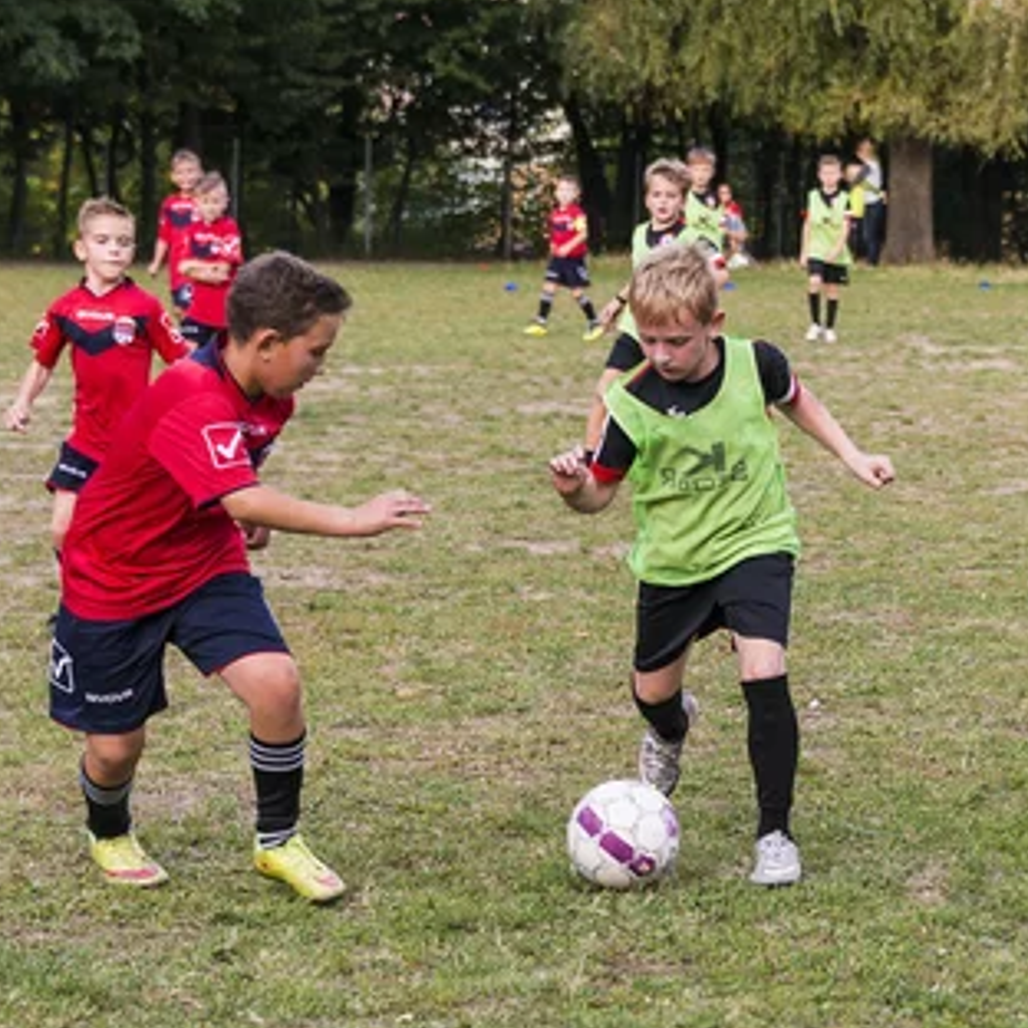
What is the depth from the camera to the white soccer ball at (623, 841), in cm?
578.1
